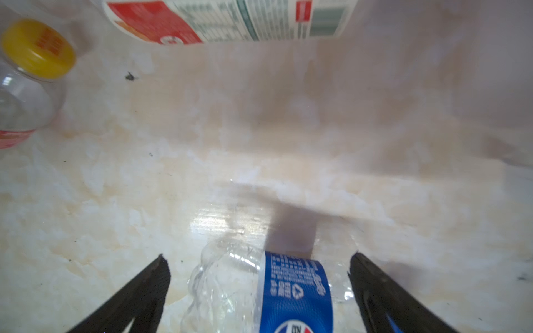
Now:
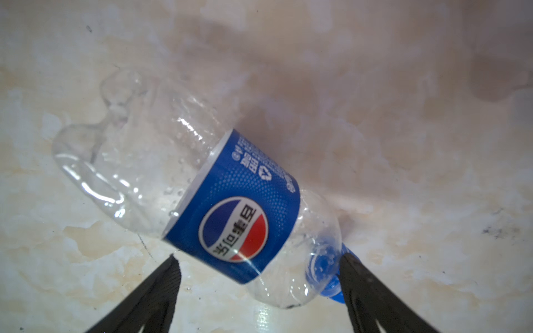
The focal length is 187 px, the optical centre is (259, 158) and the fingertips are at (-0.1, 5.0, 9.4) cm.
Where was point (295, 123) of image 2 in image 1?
[302, 197]
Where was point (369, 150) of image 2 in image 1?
[373, 213]
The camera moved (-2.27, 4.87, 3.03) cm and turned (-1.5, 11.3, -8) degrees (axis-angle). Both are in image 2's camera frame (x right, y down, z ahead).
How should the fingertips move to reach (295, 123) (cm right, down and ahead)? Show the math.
In image 1: (302, 197)
Lens distortion: small
Without the rotation = (302, 197) rotated by (1.5, -11.3, 8) degrees = (259, 194)
Disparity in y = 194 - 123 = 71 px
Pixels from centre = 194 - 158 = 36 px
Depth = (focal length × move down - pixels from centre × move ahead) / disparity = (187 × 4.87 - 36 × 3.03) / 71 = (910.69 - 109.08) / 71 = 801.61 / 71 = 11.3 cm
Right of the camera = (x - centre x) × depth / focal length = (295 - 259) × 11.3 / 187 = 2.2 cm
Down from the camera = (y - centre y) × depth / focal length = (123 - 158) × 11.3 / 187 = -2.1 cm
Offset = (right, down, depth) - fingertips = (2.2, -2.1, 11.3) - (-0.1, 5.0, 9.4) = (2.3, -7.1, 1.9) cm
Between the fingers? no
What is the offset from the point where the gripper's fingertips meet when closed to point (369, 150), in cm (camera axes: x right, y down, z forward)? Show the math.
In image 1: (373, 213)
Lens distortion: small
Without the rotation = (373, 213) rotated by (1.5, -11.3, 8) degrees = (319, 215)
Disparity in y = 215 - 150 = 65 px
Pixels from centre = 215 - 158 = 57 px
Depth = (focal length × move down - pixels from centre × move ahead) / disparity = (187 × 4.87 - 57 × 3.03) / 65 = (910.69 - 172.71) / 65 = 737.98 / 65 = 11.4 cm
Right of the camera = (x - centre x) × depth / focal length = (369 - 259) × 11.4 / 187 = 6.7 cm
Down from the camera = (y - centre y) × depth / focal length = (150 - 158) × 11.4 / 187 = -0.5 cm
Offset = (right, down, depth) - fingertips = (6.7, -0.5, 11.4) - (-0.1, 5.0, 9.4) = (6.8, -5.5, 2.0) cm
Between the fingers? no
